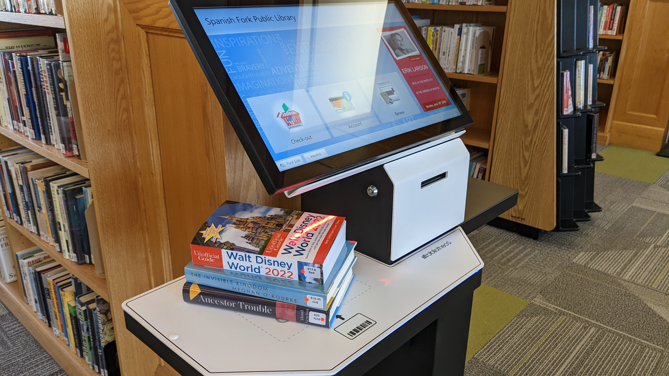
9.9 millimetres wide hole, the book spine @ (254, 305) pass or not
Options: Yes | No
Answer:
No
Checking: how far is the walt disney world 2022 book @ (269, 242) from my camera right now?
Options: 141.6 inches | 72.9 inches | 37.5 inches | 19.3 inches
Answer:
37.5 inches
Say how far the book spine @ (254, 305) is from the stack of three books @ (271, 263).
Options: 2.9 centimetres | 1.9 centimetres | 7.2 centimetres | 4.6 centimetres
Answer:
7.2 centimetres
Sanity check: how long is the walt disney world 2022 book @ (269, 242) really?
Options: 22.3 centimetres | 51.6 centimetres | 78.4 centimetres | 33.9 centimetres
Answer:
22.3 centimetres
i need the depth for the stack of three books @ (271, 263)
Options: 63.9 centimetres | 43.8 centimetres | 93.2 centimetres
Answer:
93.2 centimetres
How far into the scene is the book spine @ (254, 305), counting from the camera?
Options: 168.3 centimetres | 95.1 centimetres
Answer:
95.1 centimetres
